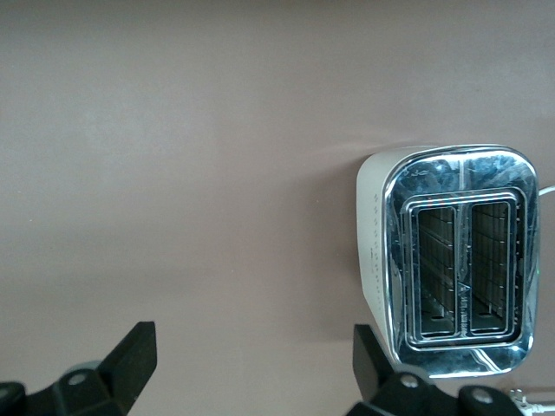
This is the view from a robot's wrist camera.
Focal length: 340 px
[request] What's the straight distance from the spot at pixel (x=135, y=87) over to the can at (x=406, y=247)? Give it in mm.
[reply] This photo doesn't show any can.
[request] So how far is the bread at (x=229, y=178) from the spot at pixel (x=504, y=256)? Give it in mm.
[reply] I can't see the bread here.
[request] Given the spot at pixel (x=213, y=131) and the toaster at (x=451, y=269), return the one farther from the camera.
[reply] the spot at pixel (x=213, y=131)
